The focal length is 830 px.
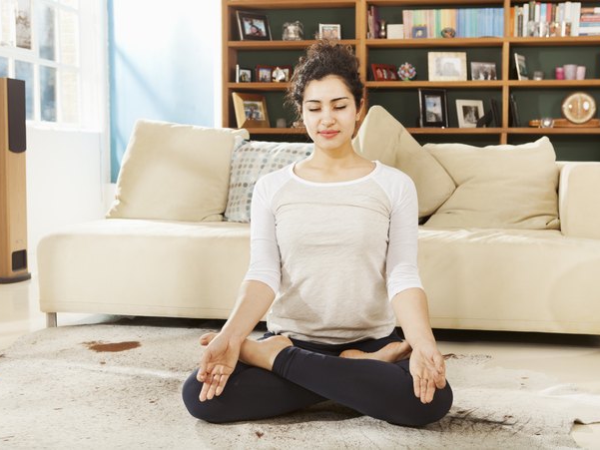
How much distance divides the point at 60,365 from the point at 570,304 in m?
1.66

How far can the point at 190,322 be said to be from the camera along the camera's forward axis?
3.25 meters

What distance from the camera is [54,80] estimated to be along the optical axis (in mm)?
5751

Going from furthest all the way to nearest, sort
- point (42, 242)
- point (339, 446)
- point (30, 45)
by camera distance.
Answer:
point (30, 45) → point (42, 242) → point (339, 446)

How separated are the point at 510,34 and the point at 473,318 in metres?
3.23

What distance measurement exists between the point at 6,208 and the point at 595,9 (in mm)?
3891

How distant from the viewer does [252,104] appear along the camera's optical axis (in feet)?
19.5

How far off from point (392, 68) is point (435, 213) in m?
2.64

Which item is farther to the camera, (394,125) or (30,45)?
(30,45)

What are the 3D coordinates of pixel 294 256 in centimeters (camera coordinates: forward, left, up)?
(196, 1, -8)

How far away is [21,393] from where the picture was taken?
2.21 m

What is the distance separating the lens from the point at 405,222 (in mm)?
1949

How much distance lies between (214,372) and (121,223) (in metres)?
1.70

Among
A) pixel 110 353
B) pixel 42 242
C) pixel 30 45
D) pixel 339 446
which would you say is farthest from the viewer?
pixel 30 45

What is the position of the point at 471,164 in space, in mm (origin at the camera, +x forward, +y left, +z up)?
(3400, -704, 249)

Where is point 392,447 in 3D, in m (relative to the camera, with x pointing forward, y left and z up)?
(1.76, -0.20, -0.47)

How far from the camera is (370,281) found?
1.93 m

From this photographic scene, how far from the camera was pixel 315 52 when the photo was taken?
6.70 ft

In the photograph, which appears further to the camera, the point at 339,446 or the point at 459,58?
the point at 459,58

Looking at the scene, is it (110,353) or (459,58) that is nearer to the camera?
(110,353)

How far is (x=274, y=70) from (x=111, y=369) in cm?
381

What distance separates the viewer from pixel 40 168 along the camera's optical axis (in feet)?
17.7

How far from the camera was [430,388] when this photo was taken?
170cm
